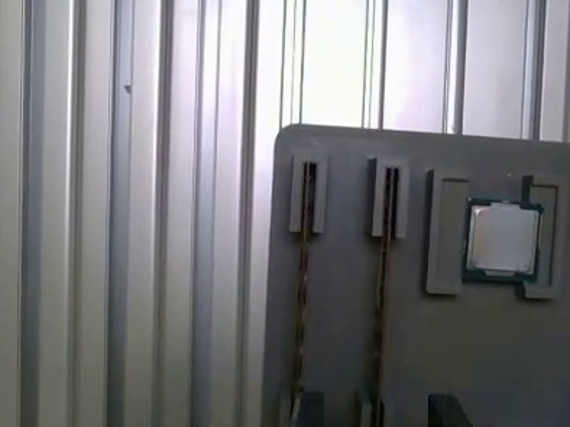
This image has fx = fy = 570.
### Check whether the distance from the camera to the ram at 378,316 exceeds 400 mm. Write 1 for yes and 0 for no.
0

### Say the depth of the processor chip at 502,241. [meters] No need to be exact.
around 0.25 m

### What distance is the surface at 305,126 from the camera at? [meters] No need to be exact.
around 0.27 m

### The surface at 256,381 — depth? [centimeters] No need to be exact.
around 27 cm

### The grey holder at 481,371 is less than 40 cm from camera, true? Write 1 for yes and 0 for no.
1

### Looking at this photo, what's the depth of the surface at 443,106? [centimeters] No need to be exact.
around 27 cm

